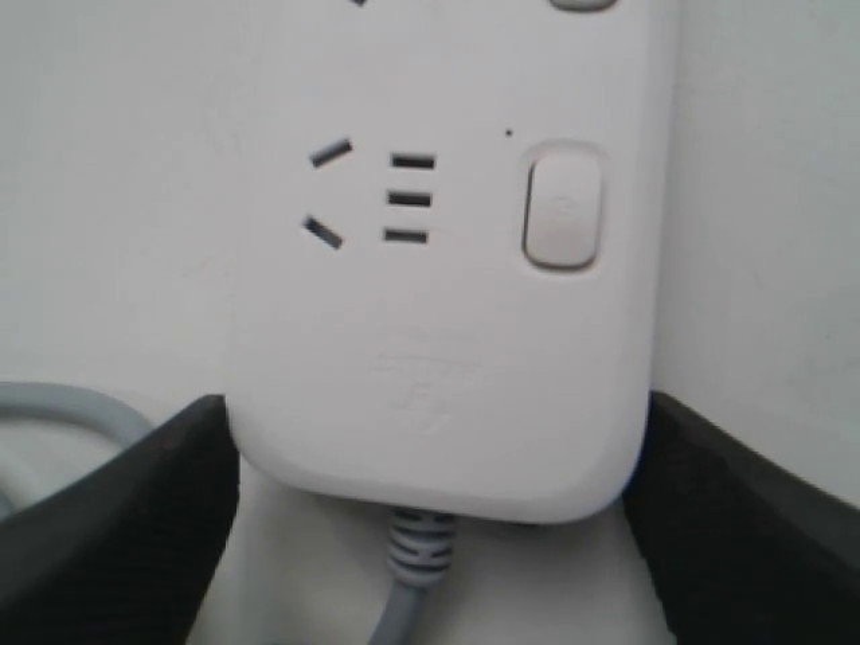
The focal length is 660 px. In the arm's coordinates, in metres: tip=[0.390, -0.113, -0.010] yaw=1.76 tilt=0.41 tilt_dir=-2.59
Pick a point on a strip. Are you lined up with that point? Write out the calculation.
Strip: at (430, 324)
Spot straight below the gripper: (437, 468)
Error right in the image ≈ 0.002 m
Error up in the image ≈ 0.026 m
Image right, in the arm's axes = (cos(yaw), sin(yaw)) = (cos(1.76), sin(1.76)) = (-0.188, 0.982)
Image up, in the arm's axes = (-sin(yaw), cos(yaw)) = (-0.982, -0.188)
Move = error right × image right + error up × image up = 0.002 × (-0.188, 0.982) + 0.026 × (-0.982, -0.188) = (-0.026, -0.003) m
Goal = tip + move = (0.390, -0.113) + (-0.026, -0.003) = (0.364, -0.116) m
Length of the move = √((-0.026)² + (-0.003)²) = 0.026 m
Lined up (within 0.02 m)? 0.026 ≥ 0.02, so no
